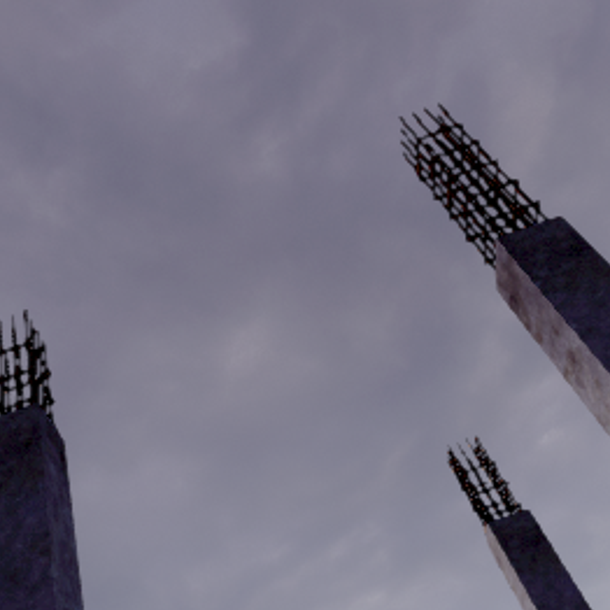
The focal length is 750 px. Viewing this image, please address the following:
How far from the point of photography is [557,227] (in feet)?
23.1

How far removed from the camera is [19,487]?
585 cm

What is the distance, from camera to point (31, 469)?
597cm

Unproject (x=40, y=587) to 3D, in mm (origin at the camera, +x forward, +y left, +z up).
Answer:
(5113, 1974, -2110)

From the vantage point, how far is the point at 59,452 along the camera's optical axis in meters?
6.61

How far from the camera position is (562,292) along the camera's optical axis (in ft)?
21.1

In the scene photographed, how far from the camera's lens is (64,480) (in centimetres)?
641

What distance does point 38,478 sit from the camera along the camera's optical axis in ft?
19.3

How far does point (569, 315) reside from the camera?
624 centimetres

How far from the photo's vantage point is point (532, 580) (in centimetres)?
969

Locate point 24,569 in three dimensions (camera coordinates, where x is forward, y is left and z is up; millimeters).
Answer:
(5254, 2151, -2022)
